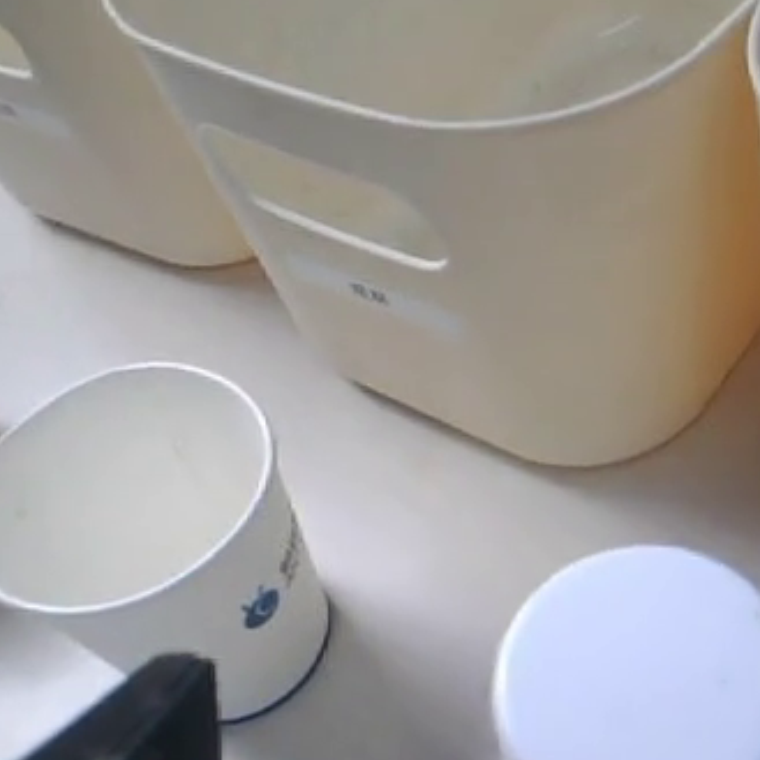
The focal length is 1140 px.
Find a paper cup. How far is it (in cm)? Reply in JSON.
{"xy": [146, 527], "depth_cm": 32.6}
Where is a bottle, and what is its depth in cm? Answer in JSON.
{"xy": [652, 714], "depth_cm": 13.7}
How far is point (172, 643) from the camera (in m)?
0.269
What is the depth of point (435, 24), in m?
0.426
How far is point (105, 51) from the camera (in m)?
0.351
